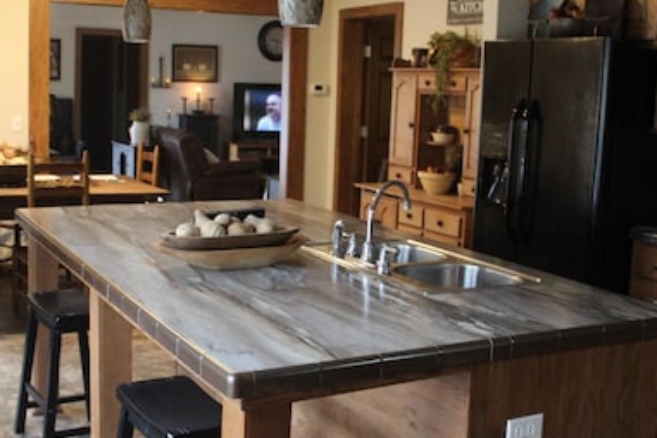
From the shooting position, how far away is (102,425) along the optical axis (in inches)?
112

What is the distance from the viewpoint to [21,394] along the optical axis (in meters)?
3.61

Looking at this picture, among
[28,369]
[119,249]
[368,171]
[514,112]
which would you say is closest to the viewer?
[119,249]

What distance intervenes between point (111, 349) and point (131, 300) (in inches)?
21.0

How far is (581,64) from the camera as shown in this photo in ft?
13.6

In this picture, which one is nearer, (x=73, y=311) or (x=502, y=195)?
(x=73, y=311)

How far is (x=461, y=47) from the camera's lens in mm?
5592

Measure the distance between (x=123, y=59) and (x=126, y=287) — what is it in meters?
10.3

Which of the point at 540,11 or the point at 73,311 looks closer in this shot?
the point at 73,311

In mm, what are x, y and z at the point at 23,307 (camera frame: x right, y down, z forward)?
(-1884, 548, 5458)

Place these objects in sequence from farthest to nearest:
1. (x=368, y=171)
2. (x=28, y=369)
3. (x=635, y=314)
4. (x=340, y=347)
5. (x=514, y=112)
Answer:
1. (x=368, y=171)
2. (x=514, y=112)
3. (x=28, y=369)
4. (x=635, y=314)
5. (x=340, y=347)

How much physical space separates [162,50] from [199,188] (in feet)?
16.5

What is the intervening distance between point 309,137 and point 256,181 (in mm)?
632

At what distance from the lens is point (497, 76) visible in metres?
4.61

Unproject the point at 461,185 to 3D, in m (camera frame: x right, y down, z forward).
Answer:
(0.82, -0.21, 5.56)

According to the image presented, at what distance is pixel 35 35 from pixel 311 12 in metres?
4.39

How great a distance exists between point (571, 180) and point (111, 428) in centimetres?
243

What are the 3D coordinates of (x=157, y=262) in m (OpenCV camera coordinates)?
(-0.53, 0.14, 2.76)

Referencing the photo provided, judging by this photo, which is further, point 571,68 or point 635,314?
point 571,68

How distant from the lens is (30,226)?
135 inches

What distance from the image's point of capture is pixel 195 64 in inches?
477

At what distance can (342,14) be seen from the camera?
7.50 metres

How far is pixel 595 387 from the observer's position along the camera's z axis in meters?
2.30
